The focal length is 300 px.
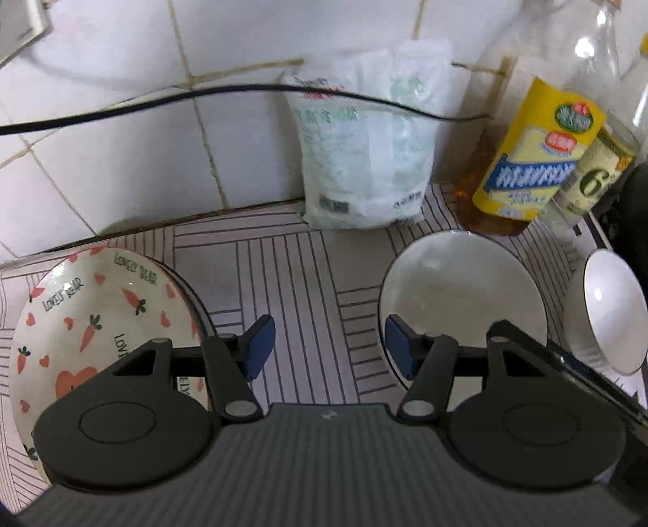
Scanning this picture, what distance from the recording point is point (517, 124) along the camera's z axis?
0.162 meters

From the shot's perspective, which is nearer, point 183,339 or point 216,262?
point 183,339

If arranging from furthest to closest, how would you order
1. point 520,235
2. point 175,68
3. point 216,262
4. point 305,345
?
point 520,235 → point 216,262 → point 305,345 → point 175,68

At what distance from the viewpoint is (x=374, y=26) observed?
0.482 ft

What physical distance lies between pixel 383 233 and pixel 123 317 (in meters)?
0.219

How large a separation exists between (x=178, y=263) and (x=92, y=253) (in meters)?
0.076

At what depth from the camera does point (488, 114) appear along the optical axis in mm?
207

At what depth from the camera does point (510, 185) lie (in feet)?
0.654

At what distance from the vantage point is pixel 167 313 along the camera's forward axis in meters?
0.174

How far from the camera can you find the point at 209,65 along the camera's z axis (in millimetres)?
148

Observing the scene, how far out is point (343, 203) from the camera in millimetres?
203

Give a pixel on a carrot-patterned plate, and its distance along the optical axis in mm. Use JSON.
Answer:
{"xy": [94, 321], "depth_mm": 176}

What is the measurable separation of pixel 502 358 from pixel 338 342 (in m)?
0.141

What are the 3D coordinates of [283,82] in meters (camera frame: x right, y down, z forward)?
(-0.027, -0.105, 0.162)

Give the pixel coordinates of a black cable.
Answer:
[161,101]

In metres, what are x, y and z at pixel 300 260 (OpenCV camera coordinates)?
(-0.022, 0.005, 0.237)

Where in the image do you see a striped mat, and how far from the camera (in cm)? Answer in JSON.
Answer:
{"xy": [290, 275], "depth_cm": 23.1}

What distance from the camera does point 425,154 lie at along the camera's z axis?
0.190m

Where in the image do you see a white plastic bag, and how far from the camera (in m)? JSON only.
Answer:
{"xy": [364, 145], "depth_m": 0.173}

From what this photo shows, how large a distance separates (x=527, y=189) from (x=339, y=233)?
16.2 cm

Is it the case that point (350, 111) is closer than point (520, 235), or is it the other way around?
point (350, 111)
